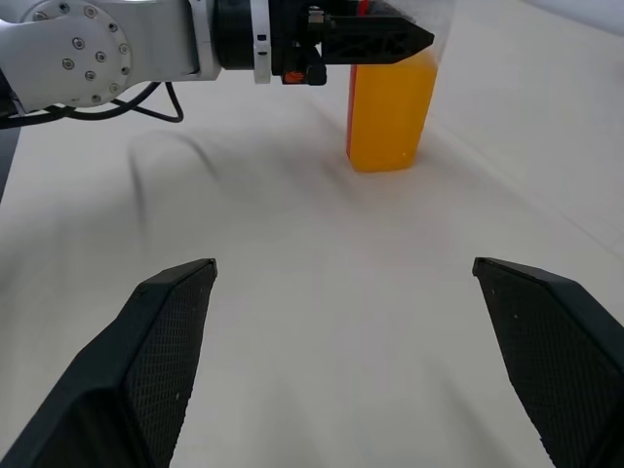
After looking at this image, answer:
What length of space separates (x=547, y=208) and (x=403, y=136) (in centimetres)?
12.5

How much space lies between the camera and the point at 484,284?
3.91 inches

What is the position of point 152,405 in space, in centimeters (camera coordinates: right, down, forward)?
(-2.6, 2.9, 6.4)

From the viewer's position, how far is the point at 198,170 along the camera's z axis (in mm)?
337

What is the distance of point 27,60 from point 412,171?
275 millimetres

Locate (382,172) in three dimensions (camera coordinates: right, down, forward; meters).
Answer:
(0.065, -0.053, 0.331)

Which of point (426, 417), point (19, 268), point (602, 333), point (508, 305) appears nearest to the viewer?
point (602, 333)

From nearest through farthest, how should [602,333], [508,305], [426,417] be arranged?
[602,333] < [508,305] < [426,417]

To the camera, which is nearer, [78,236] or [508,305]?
[508,305]

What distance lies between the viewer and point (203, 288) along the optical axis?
0.309 ft

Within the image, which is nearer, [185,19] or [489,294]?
[489,294]

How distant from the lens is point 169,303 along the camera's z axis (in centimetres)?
7.2

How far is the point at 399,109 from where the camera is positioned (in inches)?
10.95

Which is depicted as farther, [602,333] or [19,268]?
[19,268]

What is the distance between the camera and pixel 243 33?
22.9 centimetres

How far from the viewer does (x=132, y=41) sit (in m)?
0.221

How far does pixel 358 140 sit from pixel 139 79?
16.1 cm

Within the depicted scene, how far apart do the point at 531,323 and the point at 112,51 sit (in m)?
0.240

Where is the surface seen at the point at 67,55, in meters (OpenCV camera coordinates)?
(-0.129, -0.096, 0.205)

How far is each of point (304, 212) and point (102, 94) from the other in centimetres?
15.5

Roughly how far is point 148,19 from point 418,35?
15.8 cm

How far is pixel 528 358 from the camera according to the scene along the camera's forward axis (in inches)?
3.08

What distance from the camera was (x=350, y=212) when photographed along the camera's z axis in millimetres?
299
